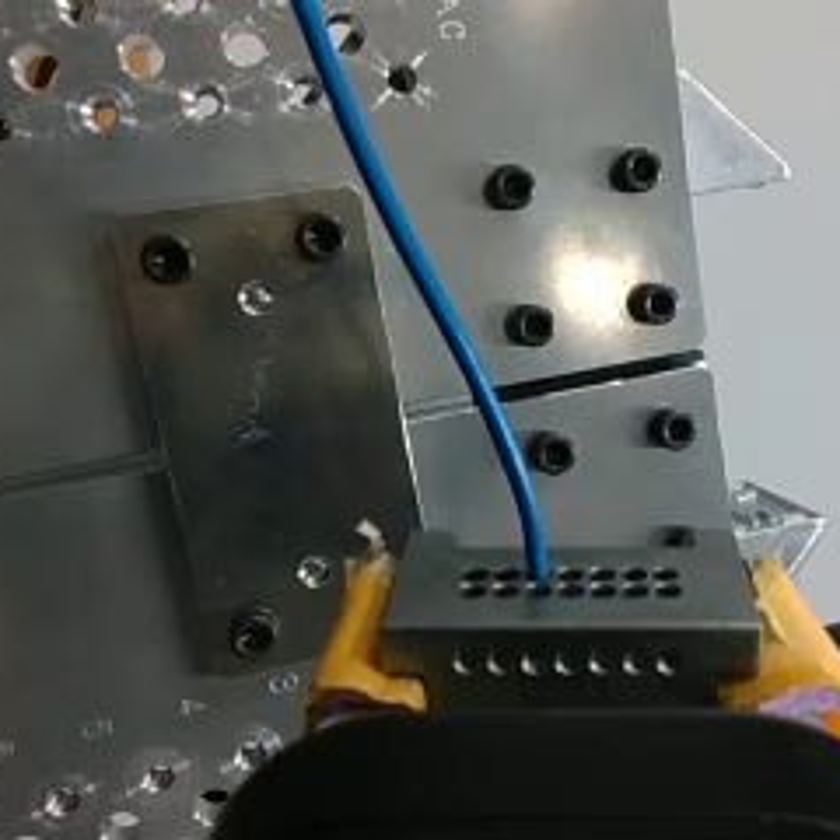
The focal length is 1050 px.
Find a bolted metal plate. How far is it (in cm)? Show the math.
Location: (257, 327)
Endpoints: (166, 448), (397, 405)
Size in pixels = √((397 − 166)² + (448 − 405)²) = 235 px
Real size ≈ 4.8 cm
Distance = focal length × real size ÷ size in pixels = 1050 × 4.8 ÷ 235 = 21.4 cm
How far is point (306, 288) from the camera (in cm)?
21.9
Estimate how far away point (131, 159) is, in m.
0.212
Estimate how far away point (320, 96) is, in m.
0.219
